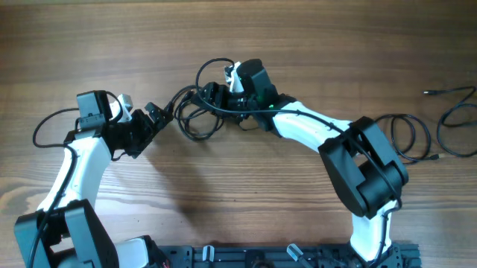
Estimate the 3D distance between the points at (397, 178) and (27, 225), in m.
0.503
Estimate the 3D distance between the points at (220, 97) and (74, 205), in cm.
42.4
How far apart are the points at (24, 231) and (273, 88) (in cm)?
50.2
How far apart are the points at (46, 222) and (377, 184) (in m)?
0.460
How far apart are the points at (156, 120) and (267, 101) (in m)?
0.255
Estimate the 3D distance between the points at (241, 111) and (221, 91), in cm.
6.4
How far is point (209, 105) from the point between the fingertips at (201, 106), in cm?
9.5
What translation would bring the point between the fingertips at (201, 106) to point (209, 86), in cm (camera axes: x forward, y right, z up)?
-8.6, 2.7, 3.8
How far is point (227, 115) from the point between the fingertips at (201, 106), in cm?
10.1
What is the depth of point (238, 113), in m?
0.792
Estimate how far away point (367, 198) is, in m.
0.490
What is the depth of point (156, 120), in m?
0.771
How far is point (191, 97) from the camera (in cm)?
83.3
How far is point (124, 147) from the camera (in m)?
0.739
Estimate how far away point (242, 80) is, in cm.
71.6
